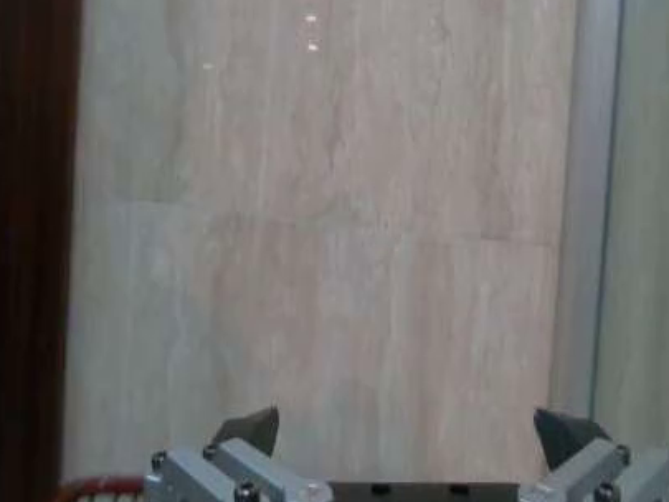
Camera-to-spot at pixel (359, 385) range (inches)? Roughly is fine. 23in
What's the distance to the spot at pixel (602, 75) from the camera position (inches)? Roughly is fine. 22in
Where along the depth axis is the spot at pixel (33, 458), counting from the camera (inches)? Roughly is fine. 23in
